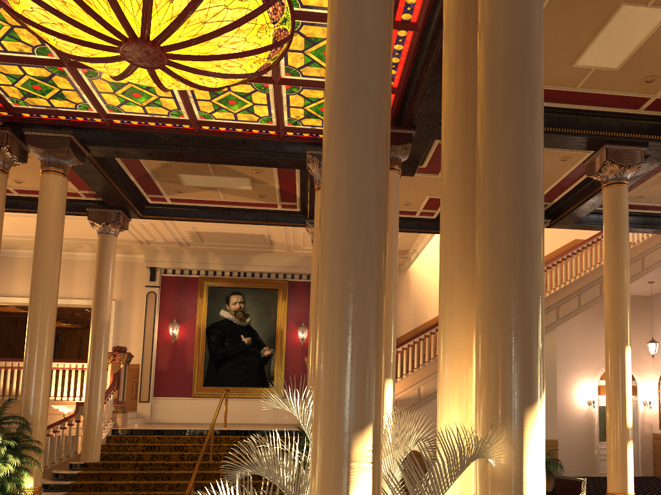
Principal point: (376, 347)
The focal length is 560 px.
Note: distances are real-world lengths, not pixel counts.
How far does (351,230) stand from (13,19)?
590 cm

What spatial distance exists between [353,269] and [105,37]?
4.61 metres

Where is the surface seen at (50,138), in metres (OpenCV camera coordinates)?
(-4.62, -2.95, 7.94)

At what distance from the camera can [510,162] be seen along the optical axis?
2.84 metres

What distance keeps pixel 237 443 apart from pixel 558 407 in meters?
10.2

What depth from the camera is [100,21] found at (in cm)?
524

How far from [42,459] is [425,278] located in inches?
466

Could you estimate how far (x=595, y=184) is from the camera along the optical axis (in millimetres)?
9984

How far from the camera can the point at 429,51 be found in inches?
248

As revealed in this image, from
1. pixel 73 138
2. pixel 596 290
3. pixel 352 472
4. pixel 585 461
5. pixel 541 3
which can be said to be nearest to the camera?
pixel 352 472

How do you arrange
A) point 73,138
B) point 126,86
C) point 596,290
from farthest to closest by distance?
point 596,290 > point 73,138 > point 126,86

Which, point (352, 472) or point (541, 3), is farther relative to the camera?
point (541, 3)

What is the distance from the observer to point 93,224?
1111 cm

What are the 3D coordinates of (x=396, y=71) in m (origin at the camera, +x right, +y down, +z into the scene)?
(0.22, -3.40, 6.90)

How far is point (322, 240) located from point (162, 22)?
157 inches

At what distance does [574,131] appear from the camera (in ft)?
25.8

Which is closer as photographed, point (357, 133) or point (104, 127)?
point (357, 133)

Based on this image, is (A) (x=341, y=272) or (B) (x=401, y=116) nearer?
(A) (x=341, y=272)

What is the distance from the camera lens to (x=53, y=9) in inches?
206

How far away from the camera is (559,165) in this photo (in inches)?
377

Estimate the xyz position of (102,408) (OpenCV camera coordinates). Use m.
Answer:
(-5.28, 1.19, 10.94)

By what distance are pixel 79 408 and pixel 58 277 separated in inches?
147

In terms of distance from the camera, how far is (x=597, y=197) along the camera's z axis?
10.2 metres
